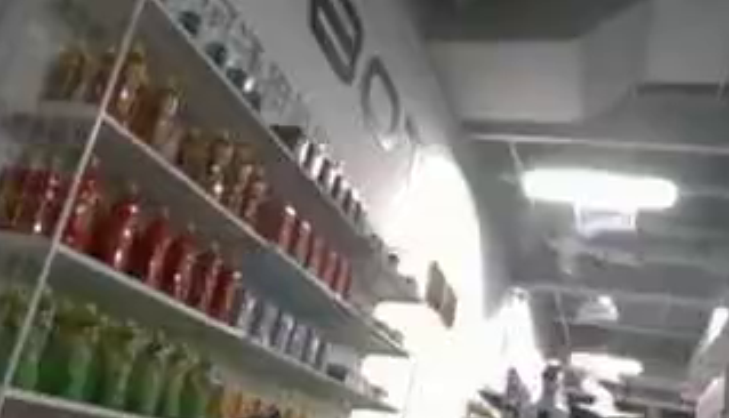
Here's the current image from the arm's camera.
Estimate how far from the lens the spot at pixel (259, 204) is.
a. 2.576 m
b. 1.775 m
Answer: a.
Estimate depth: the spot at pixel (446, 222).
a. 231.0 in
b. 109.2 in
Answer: a.
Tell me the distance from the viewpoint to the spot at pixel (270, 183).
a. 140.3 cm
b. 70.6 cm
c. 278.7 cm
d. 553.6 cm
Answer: c.
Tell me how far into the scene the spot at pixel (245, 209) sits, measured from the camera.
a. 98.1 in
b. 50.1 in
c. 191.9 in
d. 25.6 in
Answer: a.
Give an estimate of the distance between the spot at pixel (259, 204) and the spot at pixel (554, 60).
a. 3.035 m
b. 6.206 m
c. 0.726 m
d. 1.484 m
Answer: a.
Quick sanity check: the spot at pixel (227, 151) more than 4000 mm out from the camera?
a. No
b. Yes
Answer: a.
